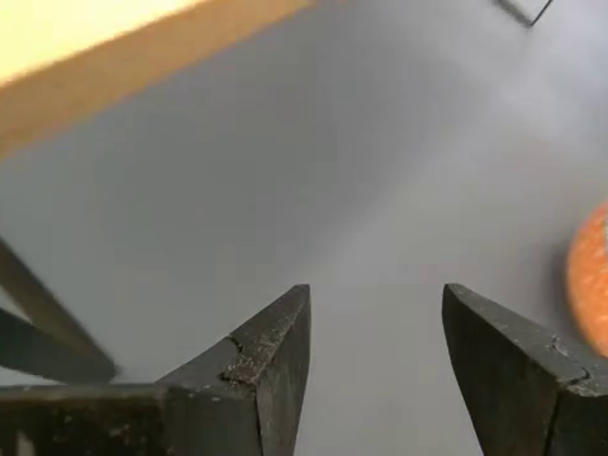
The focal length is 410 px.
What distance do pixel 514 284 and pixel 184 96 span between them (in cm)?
23.6

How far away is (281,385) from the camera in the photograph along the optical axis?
74 mm

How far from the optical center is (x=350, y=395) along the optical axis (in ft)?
0.654

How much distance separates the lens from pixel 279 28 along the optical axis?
308 millimetres

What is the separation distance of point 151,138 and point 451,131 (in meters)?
0.200

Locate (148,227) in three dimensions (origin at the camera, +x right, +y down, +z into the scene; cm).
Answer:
(-8.0, 0.0, 22.1)

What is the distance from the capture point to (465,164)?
0.911 ft

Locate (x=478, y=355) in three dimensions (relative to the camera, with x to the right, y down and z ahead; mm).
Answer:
(36, 26, 82)

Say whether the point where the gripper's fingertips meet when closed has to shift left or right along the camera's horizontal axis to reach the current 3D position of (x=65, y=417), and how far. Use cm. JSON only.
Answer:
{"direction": "left", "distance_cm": 4.1}

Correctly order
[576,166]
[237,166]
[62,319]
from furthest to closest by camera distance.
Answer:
[576,166]
[237,166]
[62,319]

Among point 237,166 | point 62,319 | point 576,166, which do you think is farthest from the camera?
point 576,166

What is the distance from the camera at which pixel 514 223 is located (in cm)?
26.2

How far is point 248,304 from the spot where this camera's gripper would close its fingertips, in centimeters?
11.5

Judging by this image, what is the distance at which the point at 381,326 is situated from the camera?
0.716ft

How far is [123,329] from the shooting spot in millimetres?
196

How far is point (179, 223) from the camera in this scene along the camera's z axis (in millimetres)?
224

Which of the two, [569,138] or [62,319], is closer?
[62,319]

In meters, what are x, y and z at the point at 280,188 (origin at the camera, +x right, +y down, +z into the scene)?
(-0.013, -0.024, 0.245)

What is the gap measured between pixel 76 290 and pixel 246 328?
0.505 ft

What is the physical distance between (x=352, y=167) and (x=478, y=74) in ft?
0.499

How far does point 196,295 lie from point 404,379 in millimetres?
114

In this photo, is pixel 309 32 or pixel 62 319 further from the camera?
pixel 309 32

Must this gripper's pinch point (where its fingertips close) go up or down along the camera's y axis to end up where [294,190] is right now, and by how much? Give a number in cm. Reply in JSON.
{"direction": "up", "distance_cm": 4.2}

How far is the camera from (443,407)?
20.4 centimetres

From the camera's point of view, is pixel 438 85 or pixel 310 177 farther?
pixel 438 85

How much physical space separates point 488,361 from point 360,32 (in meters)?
0.302

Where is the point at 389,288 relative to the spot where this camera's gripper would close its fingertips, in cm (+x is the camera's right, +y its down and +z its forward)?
(2.9, 1.4, 12.1)
